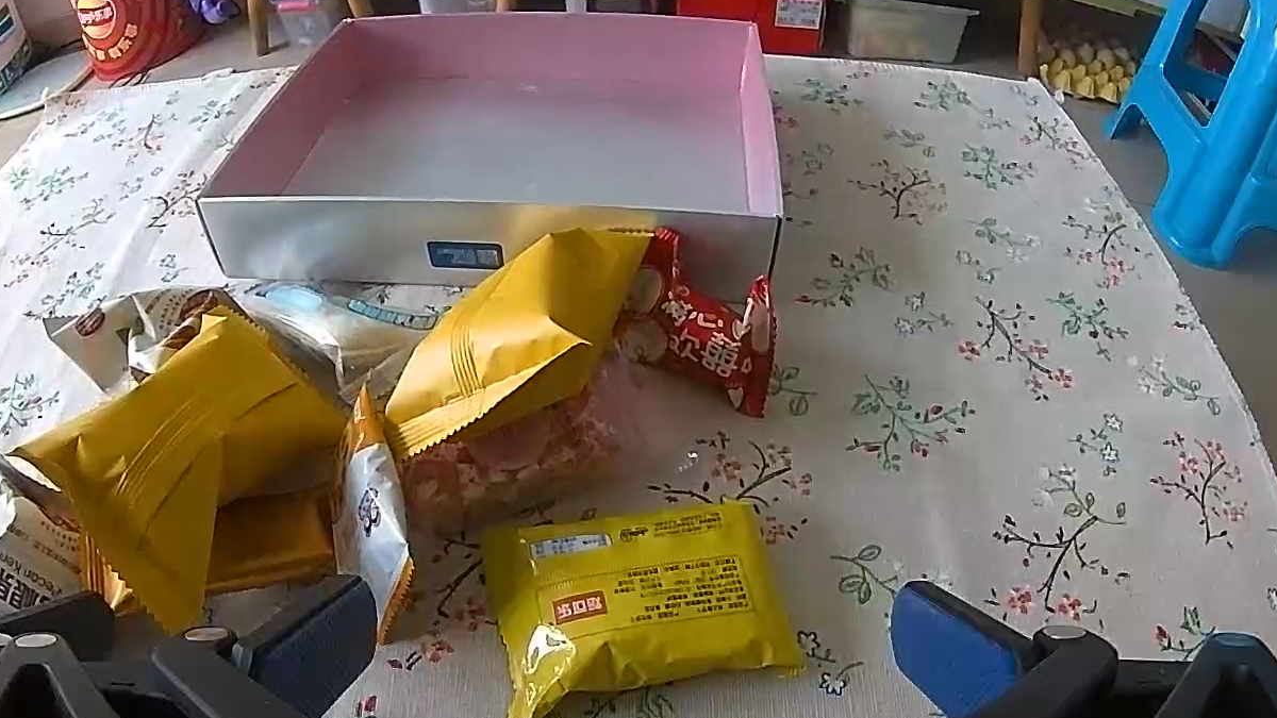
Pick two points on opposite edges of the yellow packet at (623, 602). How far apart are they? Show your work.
Actual size ≈ 8.1 cm
Endpoints: (501, 630), (769, 571)
Size in the image = √((769 − 501)² + (630 − 571)²) = 274 px
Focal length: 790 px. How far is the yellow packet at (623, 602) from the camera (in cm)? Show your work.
Distance from the camera = focal length × actual size ÷ size in the image = 790 × 8.1 ÷ 274 = 23.4 cm
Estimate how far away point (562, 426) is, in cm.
25.2
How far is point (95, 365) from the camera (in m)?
0.262
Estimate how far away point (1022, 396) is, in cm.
30.0
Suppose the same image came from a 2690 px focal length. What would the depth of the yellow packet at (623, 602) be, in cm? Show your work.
Distance from the camera = focal length × actual size ÷ size in the image = 2690 × 8.1 ÷ 274 = 79.5 cm
